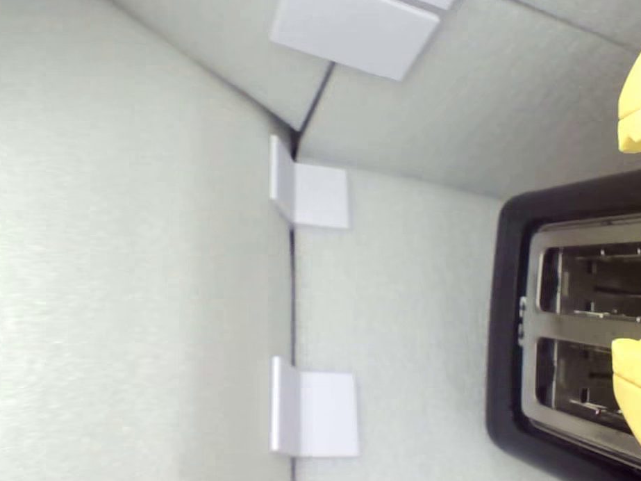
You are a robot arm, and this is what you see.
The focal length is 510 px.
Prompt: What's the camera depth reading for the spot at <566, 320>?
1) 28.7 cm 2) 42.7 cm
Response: 2

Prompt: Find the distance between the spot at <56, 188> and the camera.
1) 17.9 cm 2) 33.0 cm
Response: 2

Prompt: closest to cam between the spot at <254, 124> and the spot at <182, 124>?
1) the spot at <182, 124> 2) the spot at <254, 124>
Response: 1

